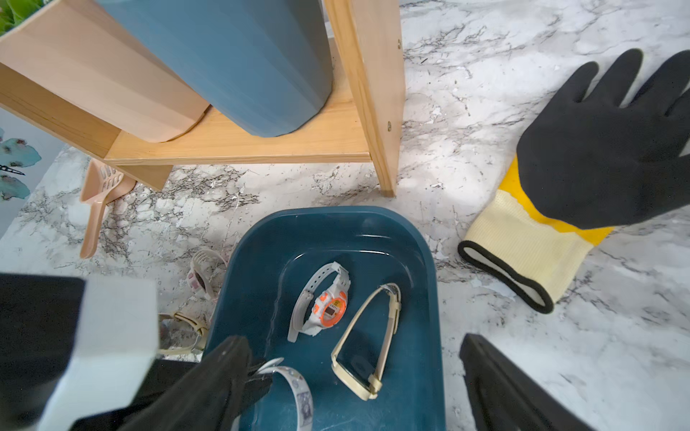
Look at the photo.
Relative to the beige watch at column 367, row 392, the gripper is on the left.
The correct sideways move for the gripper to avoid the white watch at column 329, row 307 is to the right.
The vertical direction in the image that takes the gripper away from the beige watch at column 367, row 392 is up.
